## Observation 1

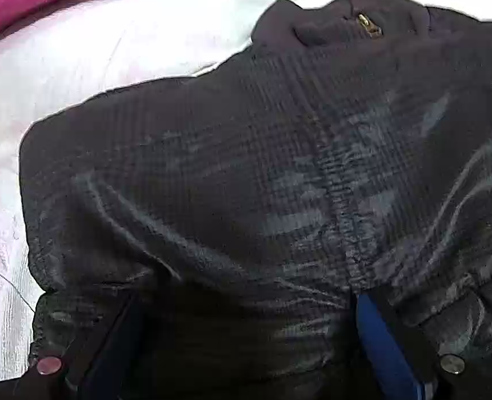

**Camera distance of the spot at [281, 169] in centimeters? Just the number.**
13.3

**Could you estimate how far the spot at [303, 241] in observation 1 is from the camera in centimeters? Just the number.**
12.0

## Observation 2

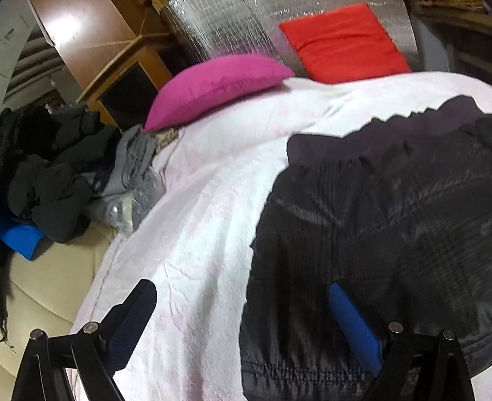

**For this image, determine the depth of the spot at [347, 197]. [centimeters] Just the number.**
20.4

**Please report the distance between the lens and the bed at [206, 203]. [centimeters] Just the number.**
38.1

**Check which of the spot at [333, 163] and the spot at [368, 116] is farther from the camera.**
spot at [368, 116]

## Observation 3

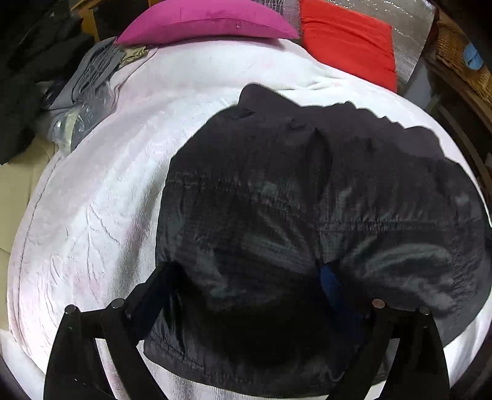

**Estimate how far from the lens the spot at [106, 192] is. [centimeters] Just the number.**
17.9

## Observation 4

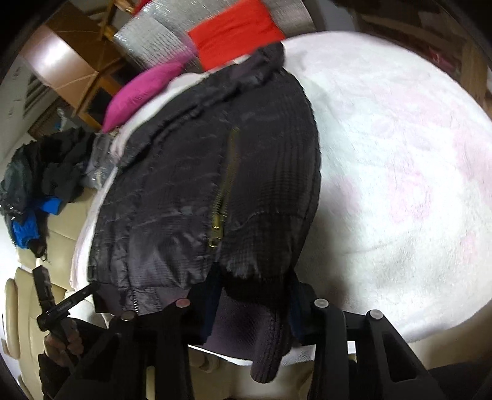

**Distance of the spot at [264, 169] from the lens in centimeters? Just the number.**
14.9

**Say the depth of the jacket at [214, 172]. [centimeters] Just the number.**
19.3

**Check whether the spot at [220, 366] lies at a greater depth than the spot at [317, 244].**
Yes

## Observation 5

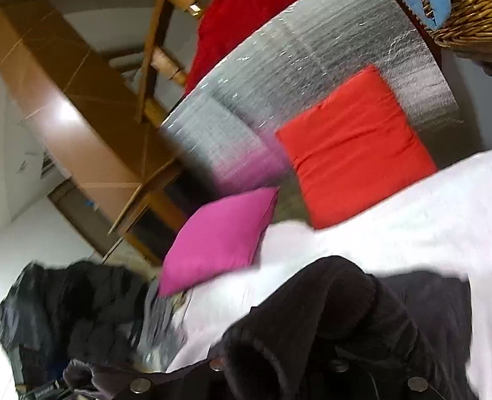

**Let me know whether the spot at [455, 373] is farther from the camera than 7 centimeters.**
Yes

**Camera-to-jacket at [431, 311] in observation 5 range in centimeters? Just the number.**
23.2

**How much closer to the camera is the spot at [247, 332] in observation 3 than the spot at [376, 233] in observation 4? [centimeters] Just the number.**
2.6

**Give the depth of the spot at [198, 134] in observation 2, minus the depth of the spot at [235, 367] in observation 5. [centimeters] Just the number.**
49.2

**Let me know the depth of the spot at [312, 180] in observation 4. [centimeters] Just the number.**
13.4

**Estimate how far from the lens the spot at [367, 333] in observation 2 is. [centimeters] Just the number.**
6.1

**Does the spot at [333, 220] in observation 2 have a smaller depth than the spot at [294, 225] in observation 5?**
Yes

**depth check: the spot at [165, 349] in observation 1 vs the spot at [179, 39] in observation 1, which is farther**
spot at [179, 39] in observation 1

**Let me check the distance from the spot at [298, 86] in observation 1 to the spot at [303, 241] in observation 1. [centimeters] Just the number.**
7.7

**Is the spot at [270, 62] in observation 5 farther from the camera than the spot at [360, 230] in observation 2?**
Yes

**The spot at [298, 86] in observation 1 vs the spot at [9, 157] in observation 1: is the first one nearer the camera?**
Yes

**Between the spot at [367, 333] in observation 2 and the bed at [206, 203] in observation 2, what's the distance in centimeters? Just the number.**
34.3

